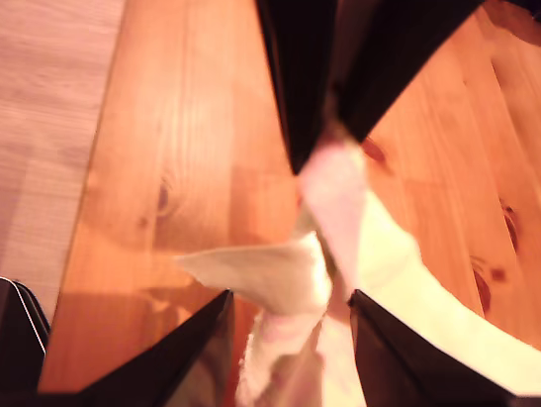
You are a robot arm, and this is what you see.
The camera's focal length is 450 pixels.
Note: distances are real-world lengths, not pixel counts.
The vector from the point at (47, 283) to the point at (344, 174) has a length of 1060mm.
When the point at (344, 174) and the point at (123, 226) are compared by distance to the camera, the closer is the point at (344, 174).
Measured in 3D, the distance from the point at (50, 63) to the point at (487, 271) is 1273mm.
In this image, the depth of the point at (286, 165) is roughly 325mm.
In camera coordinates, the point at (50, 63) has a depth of 1259mm.
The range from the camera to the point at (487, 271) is 335mm.
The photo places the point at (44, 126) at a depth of 1168mm.
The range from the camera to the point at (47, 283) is 1013mm.
